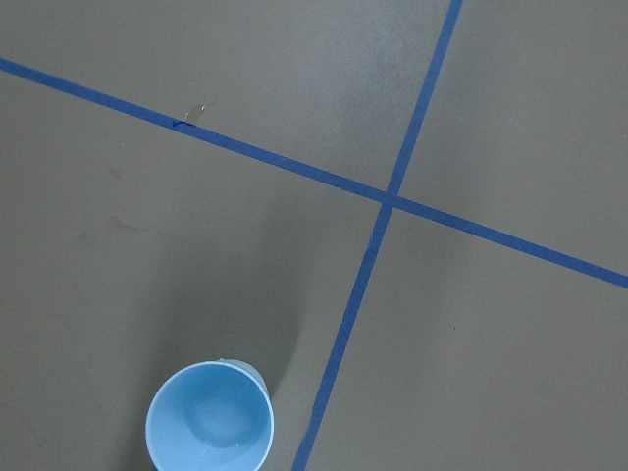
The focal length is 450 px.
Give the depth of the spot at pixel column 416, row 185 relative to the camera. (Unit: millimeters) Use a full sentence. The distance from the camera to the spot at pixel column 416, row 185 is 386 millimeters.
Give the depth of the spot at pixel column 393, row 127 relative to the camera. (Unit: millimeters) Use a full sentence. The distance from the camera to the spot at pixel column 393, row 127 is 392 millimeters.
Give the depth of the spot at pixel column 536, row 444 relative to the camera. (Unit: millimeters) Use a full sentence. The distance from the camera to the spot at pixel column 536, row 444 is 362 millimeters.
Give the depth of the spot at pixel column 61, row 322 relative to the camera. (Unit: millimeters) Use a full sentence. The distance from the camera to the spot at pixel column 61, row 322 is 359 millimeters.
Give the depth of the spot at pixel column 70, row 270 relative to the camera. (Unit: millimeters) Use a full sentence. The distance from the camera to the spot at pixel column 70, row 270 is 364 millimeters.
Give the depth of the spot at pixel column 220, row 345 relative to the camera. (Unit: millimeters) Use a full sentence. The distance from the camera to the spot at pixel column 220, row 345 is 362 millimeters.
